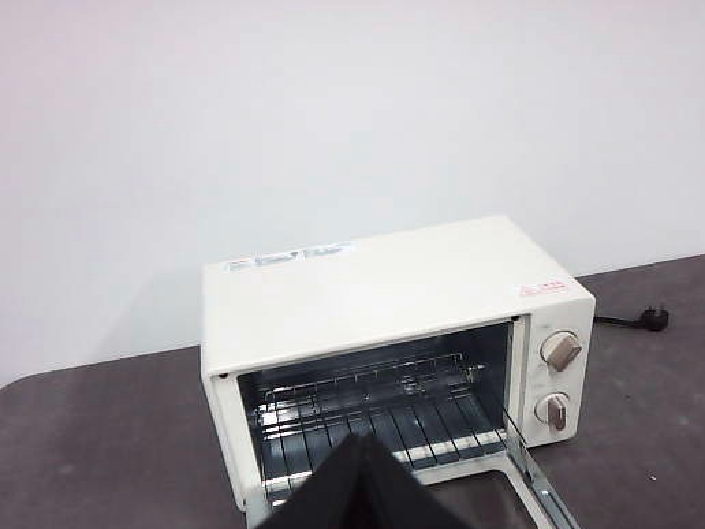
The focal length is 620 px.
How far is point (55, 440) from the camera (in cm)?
77.7
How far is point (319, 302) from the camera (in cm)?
59.7
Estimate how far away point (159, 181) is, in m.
0.799
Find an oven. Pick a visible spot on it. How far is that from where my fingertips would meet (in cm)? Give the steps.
Where the fingertips would meet: at (365, 478), depth: about 12.3 cm
Oven: at (391, 287), depth: about 61.0 cm
Forward = object depth - fingertip depth = 61.0 - 12.3 = 48.7 cm
Right of the fingertips: about 2.9 cm
Down from the fingertips: about -7.1 cm
Straight-line distance = sqrt(forward^2 + right^2 + down^2) = sqrt(48.7^2 + 2.9^2 + (-7.1)^2) = 49.3 cm
